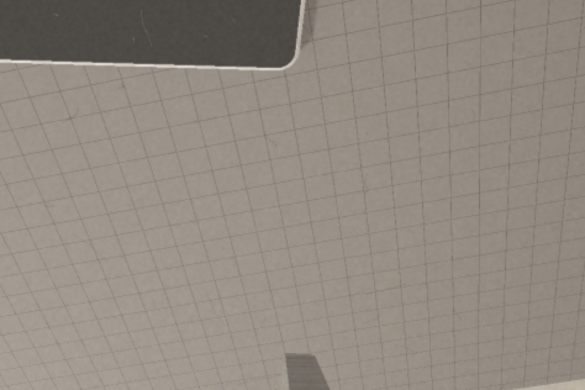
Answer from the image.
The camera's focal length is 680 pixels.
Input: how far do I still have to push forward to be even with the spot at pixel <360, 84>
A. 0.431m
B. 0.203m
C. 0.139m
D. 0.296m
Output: B. 0.203m
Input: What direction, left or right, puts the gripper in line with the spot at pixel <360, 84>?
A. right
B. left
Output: A. right
